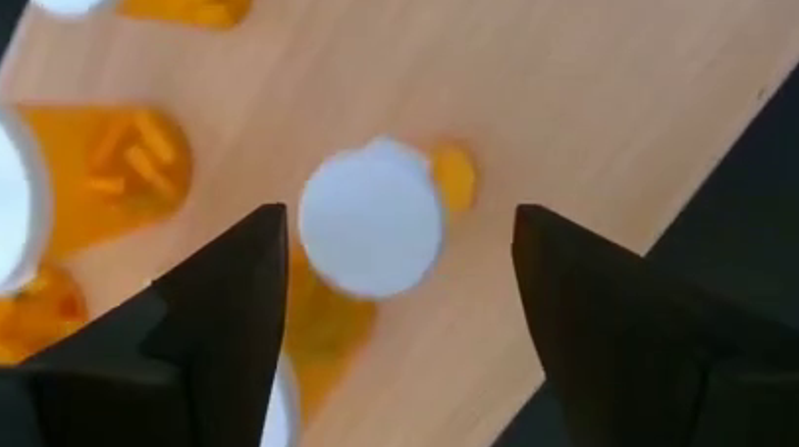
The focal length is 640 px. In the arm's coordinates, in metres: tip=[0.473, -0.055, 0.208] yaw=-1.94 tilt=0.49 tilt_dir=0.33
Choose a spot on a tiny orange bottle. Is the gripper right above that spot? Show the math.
Tiny orange bottle: pixel (370, 222)
Going straight down, the gripper lands at: (403, 243)
Error right in the picture ≈ -0.005 m
Error up in the picture ≈ 0.004 m
Picture right, in the arm's axes = (cos(yaw), sin(yaw)) = (cos(-1.94), sin(-1.94)) = (-0.361, -0.933)
Picture up, in the arm's axes = (-sin(yaw), cos(yaw)) = (0.933, -0.361)
Move = error right × picture right + error up × picture up = -0.005 × (-0.361, -0.933) + 0.004 × (0.933, -0.361) = (0.006, 0.003) m
Goal = tip + move = (0.473, -0.055) + (0.006, 0.003) = (0.479, -0.052) m
Length of the move = √(0.006² + 0.003²) = 0.007 m
Lined up (within 0.02 m)? 0.007 < 0.02, so yes
